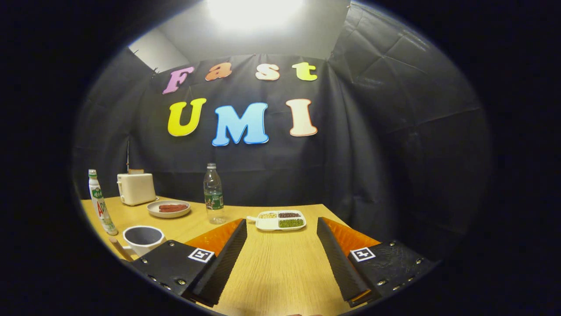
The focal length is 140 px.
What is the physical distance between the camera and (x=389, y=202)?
52.8 centimetres

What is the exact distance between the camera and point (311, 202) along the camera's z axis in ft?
2.565

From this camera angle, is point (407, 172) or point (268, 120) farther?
point (268, 120)

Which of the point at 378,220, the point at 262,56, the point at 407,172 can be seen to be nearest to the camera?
the point at 407,172

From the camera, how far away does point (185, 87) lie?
31.49 inches

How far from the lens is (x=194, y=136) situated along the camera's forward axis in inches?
30.64

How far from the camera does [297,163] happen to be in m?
0.790

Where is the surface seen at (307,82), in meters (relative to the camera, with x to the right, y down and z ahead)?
(0.152, -0.636, 0.828)

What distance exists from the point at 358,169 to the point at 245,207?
0.609 meters

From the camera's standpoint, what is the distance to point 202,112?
80.0 cm

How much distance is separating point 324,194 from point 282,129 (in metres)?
0.494

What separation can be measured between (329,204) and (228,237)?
77.8 centimetres

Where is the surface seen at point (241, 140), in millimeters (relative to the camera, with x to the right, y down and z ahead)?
(-252, -156, 799)

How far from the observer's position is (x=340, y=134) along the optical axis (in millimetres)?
754

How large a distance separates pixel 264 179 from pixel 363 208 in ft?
1.899

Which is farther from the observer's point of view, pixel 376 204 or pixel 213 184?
pixel 376 204

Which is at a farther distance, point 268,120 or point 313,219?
point 268,120

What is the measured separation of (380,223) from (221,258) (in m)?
0.776

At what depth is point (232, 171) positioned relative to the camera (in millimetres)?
781

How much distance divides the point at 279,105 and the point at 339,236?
2.825 feet

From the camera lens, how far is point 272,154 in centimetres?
79.3

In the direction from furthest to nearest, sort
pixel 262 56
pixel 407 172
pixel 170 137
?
pixel 262 56, pixel 170 137, pixel 407 172

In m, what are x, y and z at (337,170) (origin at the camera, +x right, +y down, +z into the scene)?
(0.295, 0.047, 0.765)
